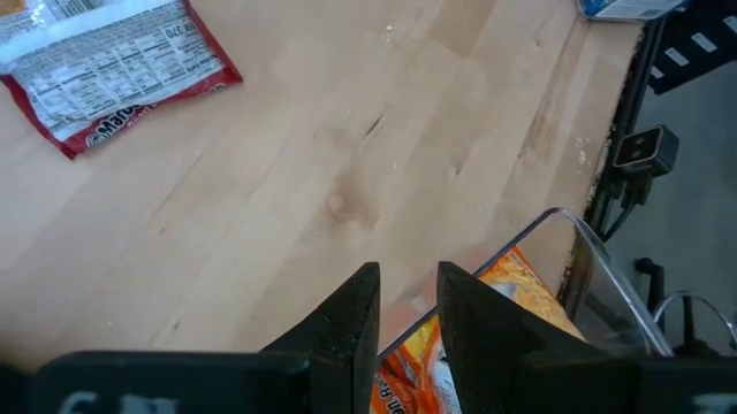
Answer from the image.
Q1. Looking at this photo, what's the depth of the point at (168, 92)?
A) 0.385 metres
B) 0.269 metres
A1. B) 0.269 metres

Q2. Please give distance of the point at (416, 124) from the point at (153, 221).
A) 0.108 metres
B) 0.226 metres
A2. B) 0.226 metres

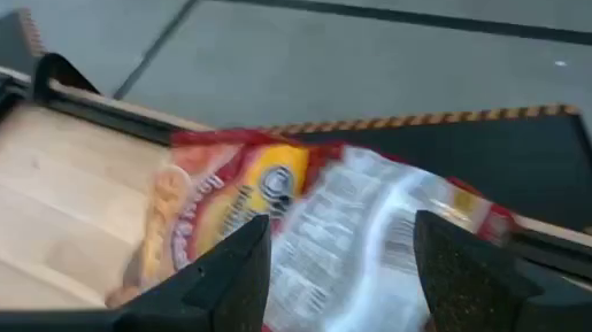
Q3. Looking at this photo, what's the depth of the point at (551, 7)?
A) 0.489 metres
B) 2.726 metres
C) 0.867 metres
D) 1.538 metres
A3. D) 1.538 metres

Q4. Please give distance of the point at (206, 13) from the point at (174, 278).
A) 2.125 metres
B) 4.947 metres
C) 3.243 metres
A4. A) 2.125 metres

